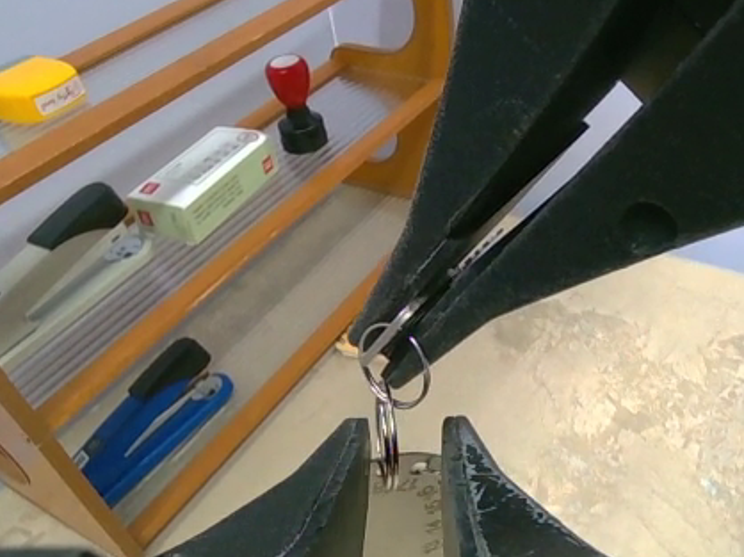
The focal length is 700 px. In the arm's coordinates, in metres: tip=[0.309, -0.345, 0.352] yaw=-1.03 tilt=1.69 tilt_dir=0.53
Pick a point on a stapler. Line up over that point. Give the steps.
Stapler: at (88, 248)
Spot straight below the gripper: (404, 433)
Error right in the picture ~ -0.247 m
Error up in the picture ~ 0.293 m
Picture right, in the arm's axes = (cos(yaw), sin(yaw)) = (cos(-1.03), sin(-1.03)) = (0.515, -0.857)
Picture up, in the arm's axes = (-sin(yaw), cos(yaw)) = (0.857, 0.515)
Move = error right * picture right + error up * picture up = -0.247 * (0.515, -0.857) + 0.293 * (0.857, 0.515) = (0.124, 0.363) m
Target = tip + move = (0.309, -0.345) + (0.124, 0.363) = (0.433, 0.018) m
Length of the move = sqrt(0.124**2 + 0.363**2) = 0.384 m
Lined up to begin with (within 0.02 m)? 0.384 >= 0.02, so no
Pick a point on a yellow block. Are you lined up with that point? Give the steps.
Yellow block: at (32, 89)
Spot straight below the gripper: (404, 433)
Error right in the picture ~ -0.213 m
Error up in the picture ~ 0.265 m
Picture right, in the arm's axes = (cos(yaw), sin(yaw)) = (cos(-1.03), sin(-1.03)) = (0.515, -0.857)
Picture up, in the arm's axes = (-sin(yaw), cos(yaw)) = (0.857, 0.515)
Move = error right * picture right + error up * picture up = -0.213 * (0.515, -0.857) + 0.265 * (0.857, 0.515) = (0.117, 0.319) m
Target = tip + move = (0.309, -0.345) + (0.117, 0.319) = (0.426, -0.026) m
Length of the move = sqrt(0.117**2 + 0.319**2) = 0.340 m
Lined up (within 0.02 m)? 0.340 >= 0.02, so no
